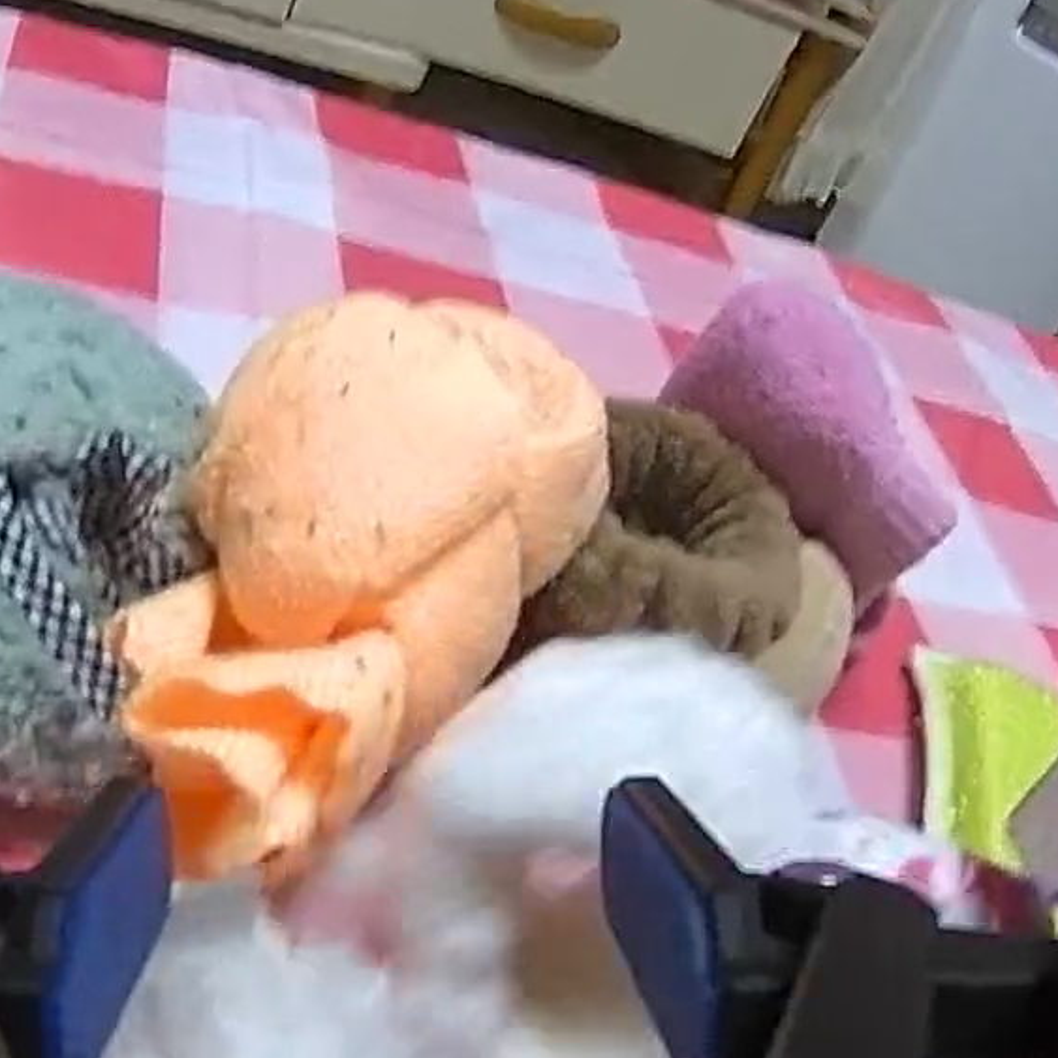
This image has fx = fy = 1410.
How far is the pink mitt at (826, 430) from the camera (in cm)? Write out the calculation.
Actual size ≈ 6.8 cm
Edges: (715, 316), (937, 542)
Size in pixels = √((937 - 715)² + (542 - 316)²) = 317 px
Distance from the camera = focal length × actual size / size in pixels = 1410 × 6.8 / 317 = 30.2 cm
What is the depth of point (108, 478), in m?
0.23
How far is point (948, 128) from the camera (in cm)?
139.4
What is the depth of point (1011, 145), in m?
1.37
